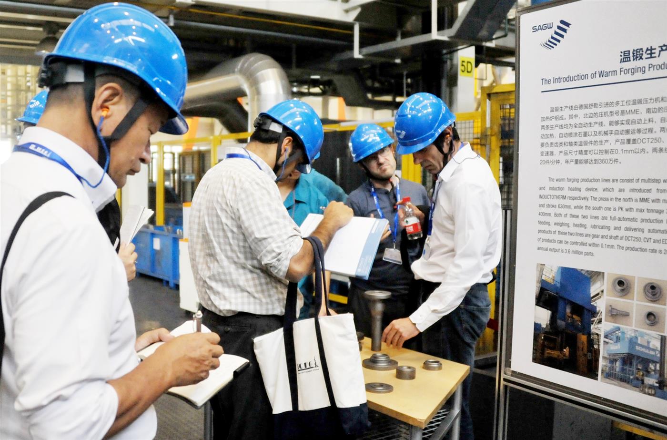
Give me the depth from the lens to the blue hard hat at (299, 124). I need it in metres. 2.53
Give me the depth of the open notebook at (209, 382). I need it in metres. 1.88
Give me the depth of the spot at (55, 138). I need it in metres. 1.53
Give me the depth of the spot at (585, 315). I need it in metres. 2.13
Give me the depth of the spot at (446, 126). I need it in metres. 2.97
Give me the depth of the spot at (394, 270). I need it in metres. 3.65
